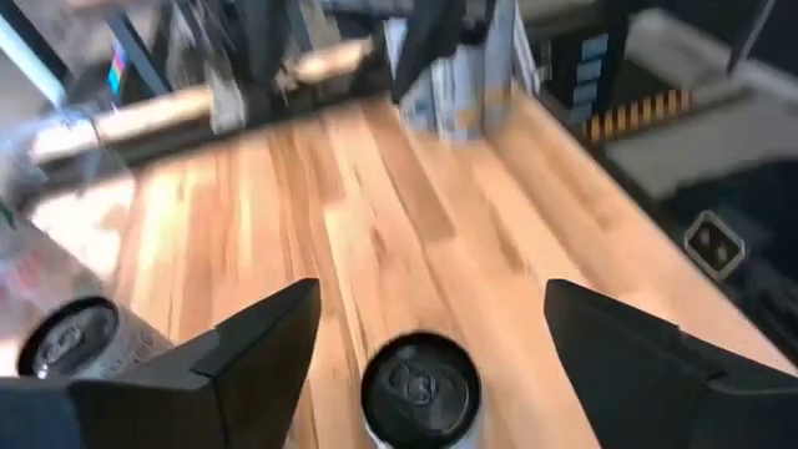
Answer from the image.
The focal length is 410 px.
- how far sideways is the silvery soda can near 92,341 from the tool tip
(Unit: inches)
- 7.2 inches left.
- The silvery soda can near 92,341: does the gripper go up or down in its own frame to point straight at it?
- Down.
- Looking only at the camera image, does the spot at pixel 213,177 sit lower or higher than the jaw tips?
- Higher.
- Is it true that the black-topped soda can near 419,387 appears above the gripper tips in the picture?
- No.
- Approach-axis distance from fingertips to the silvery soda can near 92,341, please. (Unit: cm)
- Around 9.1 centimetres.
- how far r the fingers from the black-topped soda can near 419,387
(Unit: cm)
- Around 8.4 centimetres.
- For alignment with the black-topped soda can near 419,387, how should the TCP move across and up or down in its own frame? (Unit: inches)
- 0.1 inches left, 2.8 inches down.
